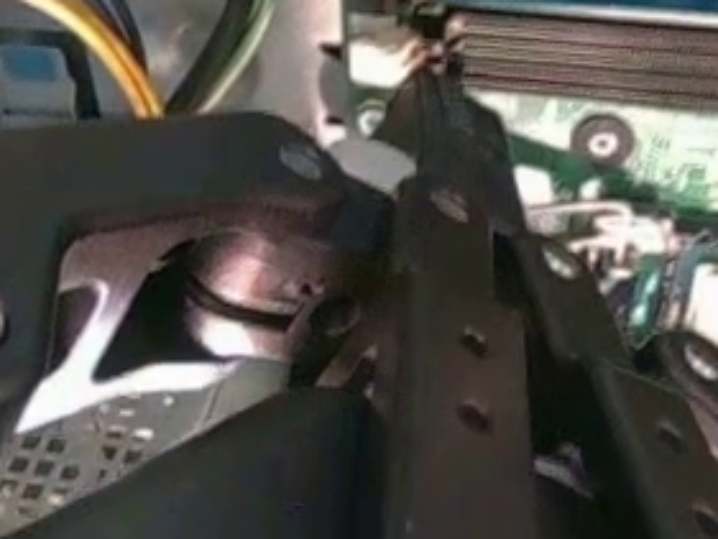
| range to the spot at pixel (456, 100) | 15.8 centimeters |
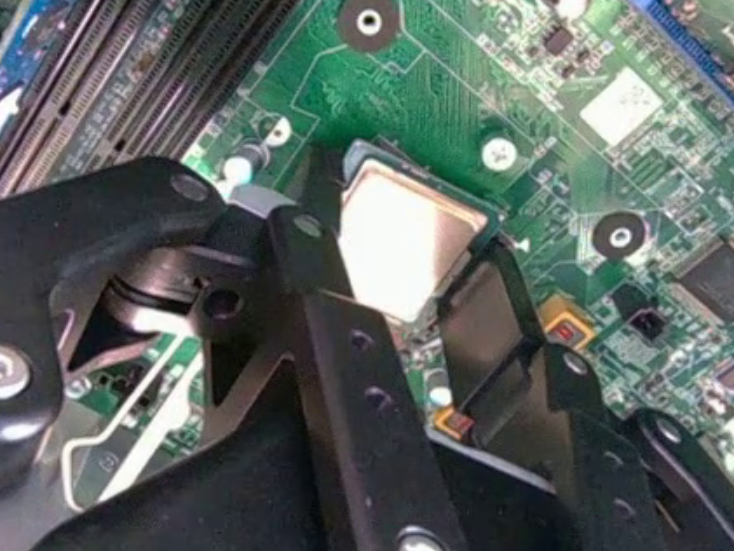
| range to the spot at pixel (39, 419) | 6.5 centimeters |
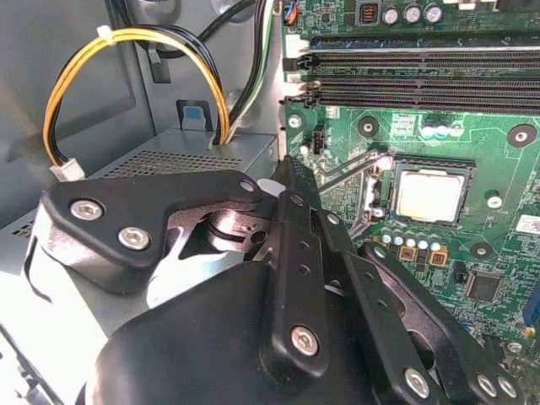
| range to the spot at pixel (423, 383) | 6.9 centimeters |
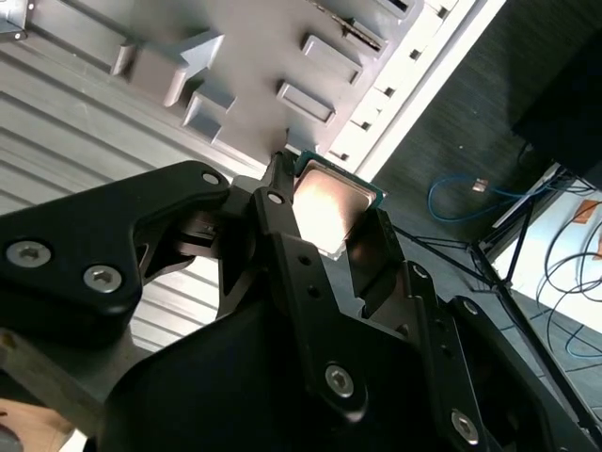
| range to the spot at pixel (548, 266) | 137.2 centimeters |
